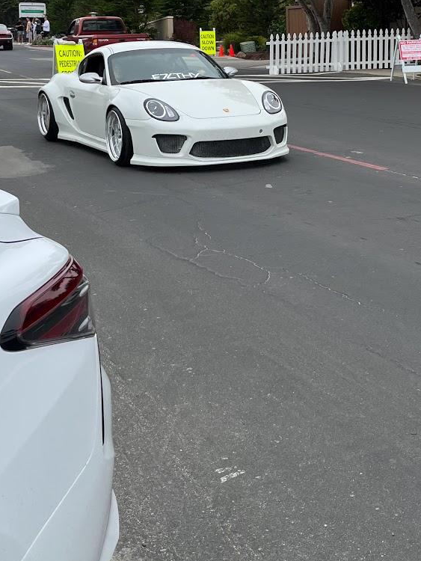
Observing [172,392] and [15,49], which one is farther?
[15,49]

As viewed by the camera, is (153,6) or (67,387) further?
(153,6)

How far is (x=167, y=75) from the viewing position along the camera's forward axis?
11359mm

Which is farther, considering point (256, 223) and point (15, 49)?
point (15, 49)

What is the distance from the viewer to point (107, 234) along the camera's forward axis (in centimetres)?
776

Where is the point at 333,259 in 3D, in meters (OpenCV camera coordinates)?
(0.85, -0.15, 6.76)

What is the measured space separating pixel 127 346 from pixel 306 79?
20.2 metres

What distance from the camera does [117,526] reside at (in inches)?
102

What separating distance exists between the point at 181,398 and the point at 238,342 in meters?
0.76

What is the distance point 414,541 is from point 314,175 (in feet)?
23.1

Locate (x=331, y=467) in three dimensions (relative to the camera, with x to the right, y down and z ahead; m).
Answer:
(0.46, 0.71, 3.81)

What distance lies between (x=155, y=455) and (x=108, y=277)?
2.65m

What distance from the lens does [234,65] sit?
106 ft

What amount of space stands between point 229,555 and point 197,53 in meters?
9.42

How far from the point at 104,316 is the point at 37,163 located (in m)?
6.12

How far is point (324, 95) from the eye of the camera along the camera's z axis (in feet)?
63.5

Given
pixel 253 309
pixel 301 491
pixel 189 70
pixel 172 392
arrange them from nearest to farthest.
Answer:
pixel 301 491 < pixel 172 392 < pixel 253 309 < pixel 189 70

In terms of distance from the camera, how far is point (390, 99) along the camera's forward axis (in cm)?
1845

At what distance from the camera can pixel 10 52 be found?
5306cm

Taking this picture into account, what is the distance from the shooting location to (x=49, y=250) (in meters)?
2.54

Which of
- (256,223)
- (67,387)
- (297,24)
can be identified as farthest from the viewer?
(297,24)

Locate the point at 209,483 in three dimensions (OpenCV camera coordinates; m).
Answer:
(0.00, 0.75, 3.75)

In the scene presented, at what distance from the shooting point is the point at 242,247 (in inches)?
282
